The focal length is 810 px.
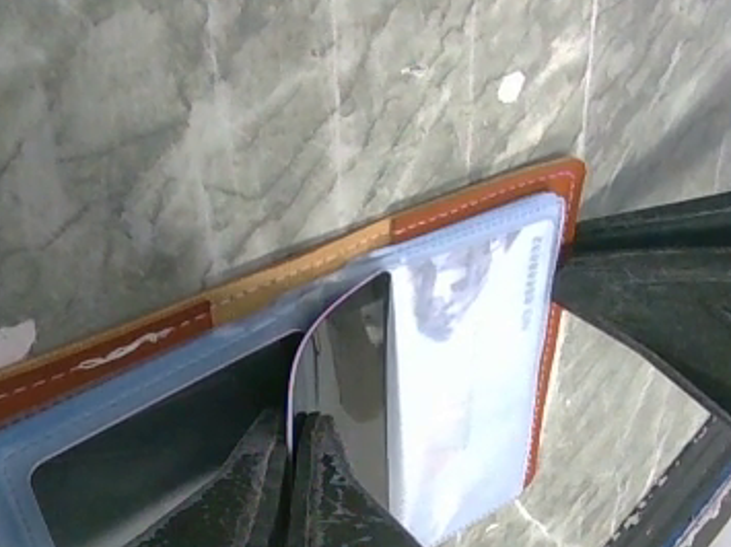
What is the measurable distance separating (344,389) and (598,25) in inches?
3.91

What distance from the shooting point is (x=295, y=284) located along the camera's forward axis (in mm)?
151

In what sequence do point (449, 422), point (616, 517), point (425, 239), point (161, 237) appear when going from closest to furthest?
point (161, 237) → point (425, 239) → point (449, 422) → point (616, 517)

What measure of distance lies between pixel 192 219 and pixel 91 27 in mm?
34

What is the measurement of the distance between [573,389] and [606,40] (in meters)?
0.109

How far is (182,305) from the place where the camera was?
136mm

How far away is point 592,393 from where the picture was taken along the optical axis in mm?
261

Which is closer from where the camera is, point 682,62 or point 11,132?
point 11,132

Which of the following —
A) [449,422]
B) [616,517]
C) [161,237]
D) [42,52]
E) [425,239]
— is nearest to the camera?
[42,52]

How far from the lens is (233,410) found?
14.8 cm

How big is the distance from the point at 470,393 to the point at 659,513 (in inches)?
8.05

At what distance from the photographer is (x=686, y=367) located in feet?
0.640

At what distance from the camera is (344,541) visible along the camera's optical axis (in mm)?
84

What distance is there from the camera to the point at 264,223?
143mm

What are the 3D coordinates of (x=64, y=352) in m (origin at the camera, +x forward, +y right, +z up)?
(0.124, -0.047, -0.012)

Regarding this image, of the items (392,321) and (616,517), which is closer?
(392,321)

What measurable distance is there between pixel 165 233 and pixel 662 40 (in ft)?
0.462

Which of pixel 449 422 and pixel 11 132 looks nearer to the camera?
pixel 11 132

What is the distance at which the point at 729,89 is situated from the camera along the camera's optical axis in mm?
243

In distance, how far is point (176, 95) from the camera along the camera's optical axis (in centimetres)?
12.2

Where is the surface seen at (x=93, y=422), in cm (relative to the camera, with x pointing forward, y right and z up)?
(12.6, -4.4, -2.4)

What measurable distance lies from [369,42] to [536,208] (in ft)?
0.202

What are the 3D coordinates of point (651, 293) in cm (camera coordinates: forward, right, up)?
(18.4, 6.4, -0.5)
